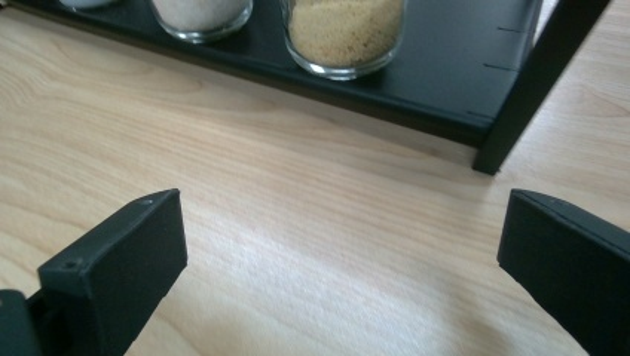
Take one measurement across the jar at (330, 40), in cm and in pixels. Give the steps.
Actual size ≈ 5.5 cm
Edge pixels: (286, 40), (400, 40)
Apparent size = 400 − 286 = 114 px
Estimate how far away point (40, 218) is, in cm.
13.7
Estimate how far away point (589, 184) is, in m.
0.13
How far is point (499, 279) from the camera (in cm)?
11.1
